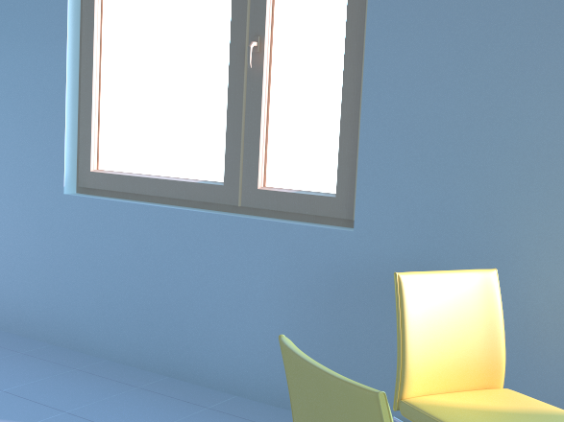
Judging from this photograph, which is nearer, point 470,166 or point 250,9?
point 470,166

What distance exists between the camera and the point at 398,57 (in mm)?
2897

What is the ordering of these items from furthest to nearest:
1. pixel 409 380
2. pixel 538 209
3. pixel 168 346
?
pixel 168 346
pixel 538 209
pixel 409 380

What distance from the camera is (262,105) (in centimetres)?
328

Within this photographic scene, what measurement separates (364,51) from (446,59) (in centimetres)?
34

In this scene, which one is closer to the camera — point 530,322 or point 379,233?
point 530,322

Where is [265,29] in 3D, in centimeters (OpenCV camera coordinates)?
(-6, -69, 324)

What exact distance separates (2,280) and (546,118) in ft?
8.78

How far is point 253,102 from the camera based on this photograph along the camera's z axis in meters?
3.29

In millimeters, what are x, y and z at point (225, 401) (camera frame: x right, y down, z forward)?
(-220, 738, 3288)

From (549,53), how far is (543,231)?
55cm

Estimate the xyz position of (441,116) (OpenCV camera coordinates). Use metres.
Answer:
(0.52, -0.31, 2.83)

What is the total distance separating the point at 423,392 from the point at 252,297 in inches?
42.9

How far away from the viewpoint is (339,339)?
3.09m

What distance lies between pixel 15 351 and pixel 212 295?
1.04 m

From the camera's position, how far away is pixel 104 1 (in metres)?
3.75

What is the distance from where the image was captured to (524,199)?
270 cm

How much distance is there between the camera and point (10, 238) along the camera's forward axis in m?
4.04

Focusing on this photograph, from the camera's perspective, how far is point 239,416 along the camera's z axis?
3131 millimetres

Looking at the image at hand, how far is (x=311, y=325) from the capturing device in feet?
10.3

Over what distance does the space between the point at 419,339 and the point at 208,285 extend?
1277mm

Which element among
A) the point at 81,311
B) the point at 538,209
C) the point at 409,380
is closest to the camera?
the point at 409,380

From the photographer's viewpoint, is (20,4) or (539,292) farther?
(20,4)
